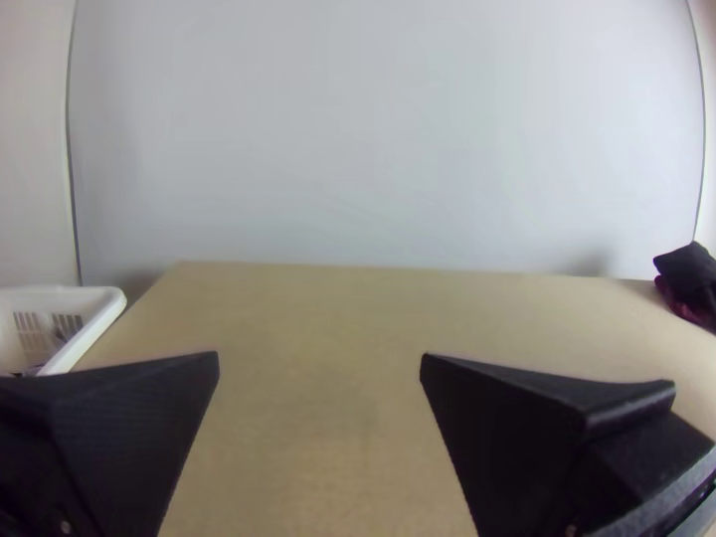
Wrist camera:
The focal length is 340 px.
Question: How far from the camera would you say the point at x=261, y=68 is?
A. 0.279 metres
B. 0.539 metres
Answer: B.

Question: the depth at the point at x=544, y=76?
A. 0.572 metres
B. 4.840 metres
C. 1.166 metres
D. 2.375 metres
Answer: A.

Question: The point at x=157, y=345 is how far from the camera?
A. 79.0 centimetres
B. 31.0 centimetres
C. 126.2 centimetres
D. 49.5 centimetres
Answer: B.

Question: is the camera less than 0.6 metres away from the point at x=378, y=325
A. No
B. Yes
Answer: B.

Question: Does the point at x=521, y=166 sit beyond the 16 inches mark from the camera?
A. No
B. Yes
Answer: B.

